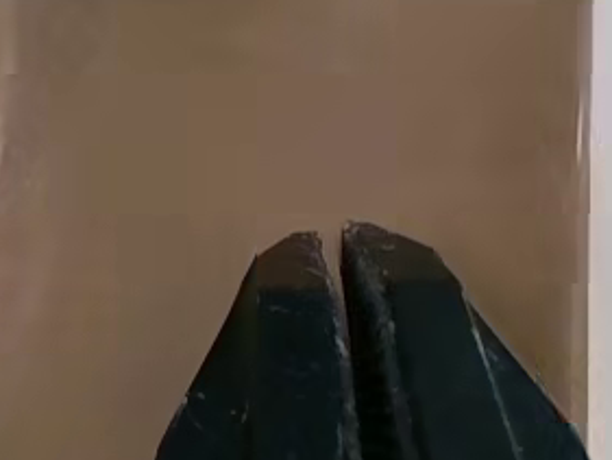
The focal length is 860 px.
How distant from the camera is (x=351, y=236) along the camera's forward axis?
0.088m

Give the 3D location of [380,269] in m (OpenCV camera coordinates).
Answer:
(0.007, 0.003, 0.080)

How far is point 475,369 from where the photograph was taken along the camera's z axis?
0.228ft

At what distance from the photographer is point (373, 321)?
0.244 feet

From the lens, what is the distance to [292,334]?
72mm

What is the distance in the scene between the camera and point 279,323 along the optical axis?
0.074m

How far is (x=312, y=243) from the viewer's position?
0.288 feet

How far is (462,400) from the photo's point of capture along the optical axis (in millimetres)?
67

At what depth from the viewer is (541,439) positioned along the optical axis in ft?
0.220

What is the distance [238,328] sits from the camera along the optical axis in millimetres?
77

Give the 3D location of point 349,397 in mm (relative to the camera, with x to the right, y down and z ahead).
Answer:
(3, 13, 68)
